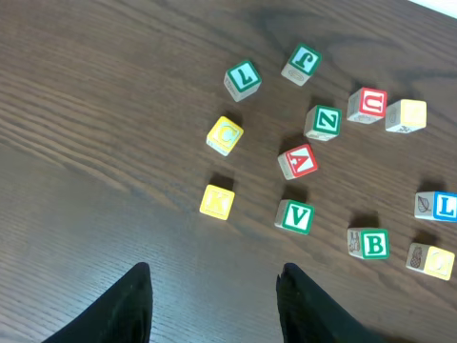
- 1 cm wide hole, the block near [298, 70] pass or not
(Y/N)
- N.
- What's the spatial distance between the red-faced cube near [298, 163] and the wooden cube near [431, 260]? Tell me briefly.
- That's roughly 17.6 cm.
- Measure the width of the red-faced cube near [298, 163] from the image. Tell me briefly.
- That'd be about 3.8 cm.
- Estimate the camera's range to the wooden cube near [431, 260]. Tell me briefly.
- Estimated at 32.7 cm.
